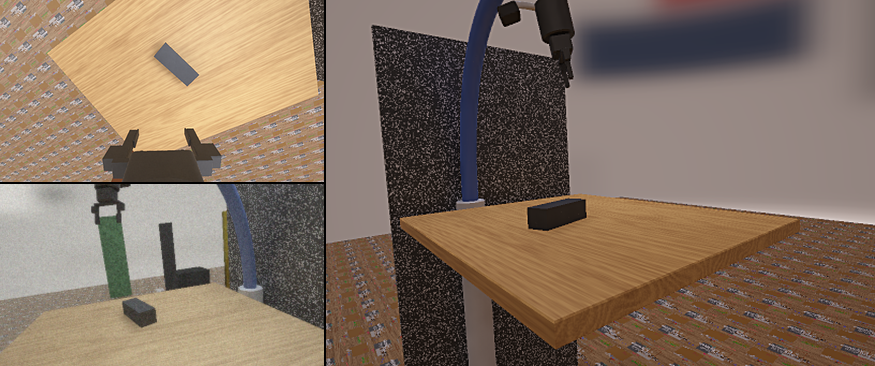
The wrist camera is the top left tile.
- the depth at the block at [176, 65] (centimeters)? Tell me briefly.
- In this image, the depth of the block at [176, 65] is roughly 39.6 cm.
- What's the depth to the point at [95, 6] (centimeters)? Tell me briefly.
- The point at [95, 6] sits 106.4 cm from the camera.
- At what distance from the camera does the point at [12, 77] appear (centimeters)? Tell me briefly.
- The distance between the lens and the point at [12, 77] is 135.2 cm.
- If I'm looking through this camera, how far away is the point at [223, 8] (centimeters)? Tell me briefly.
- The distance between the lens and the point at [223, 8] is 37.3 cm.
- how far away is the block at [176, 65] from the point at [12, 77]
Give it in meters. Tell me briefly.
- From the point at [12, 77] to the block at [176, 65] it is 1.958 m.
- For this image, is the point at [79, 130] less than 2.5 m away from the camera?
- Yes
